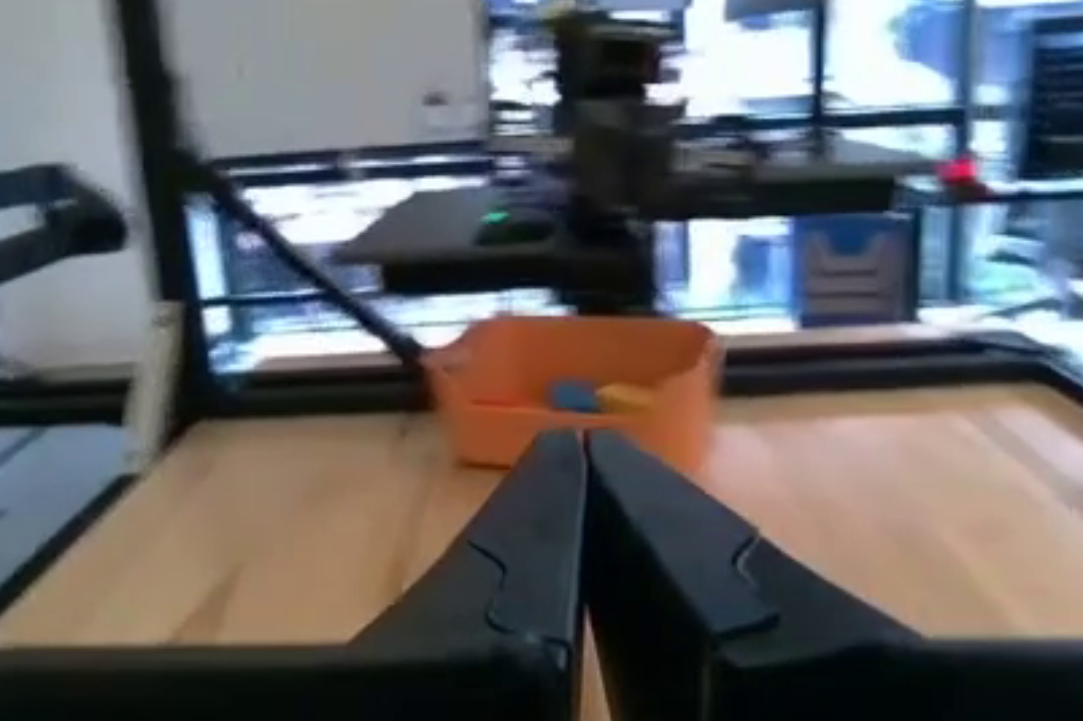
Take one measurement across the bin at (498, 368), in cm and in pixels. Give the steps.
Actual size ≈ 20.0 cm
Edges: (429, 387), (713, 398)
Size in pixels = √((713 − 429)² + (398 − 387)²) = 284 px
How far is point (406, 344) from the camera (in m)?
0.751
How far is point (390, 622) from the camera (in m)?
0.062
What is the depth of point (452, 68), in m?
3.325
